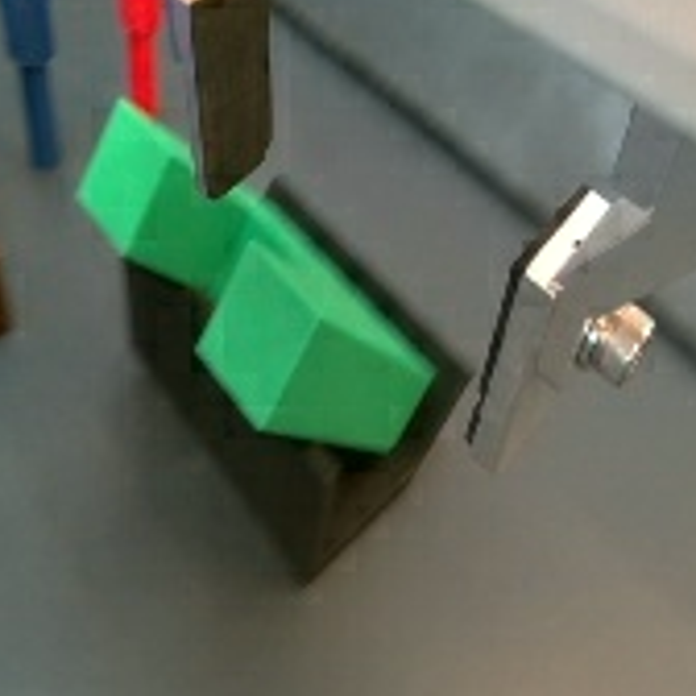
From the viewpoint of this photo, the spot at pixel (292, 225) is 305mm away.
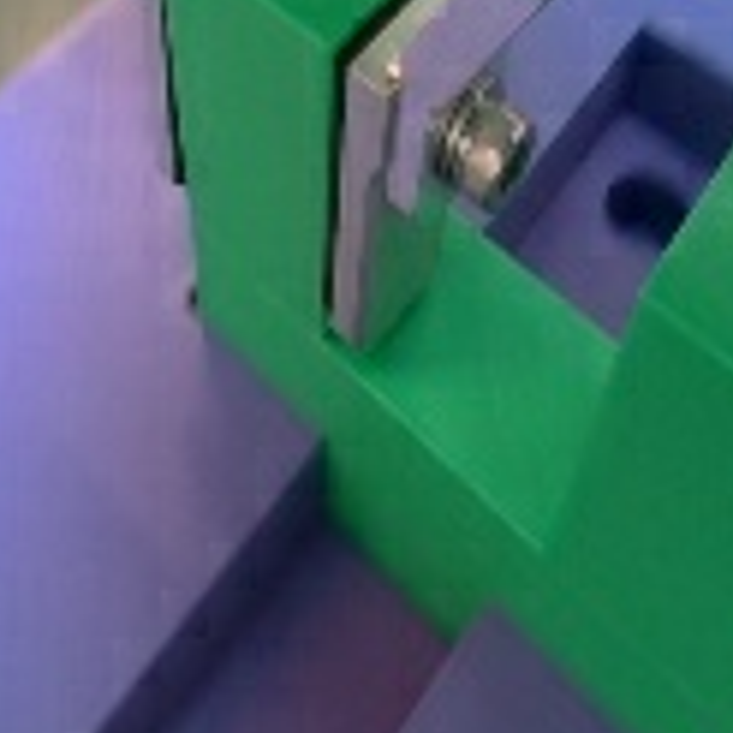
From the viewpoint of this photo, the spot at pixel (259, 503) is 156mm away.
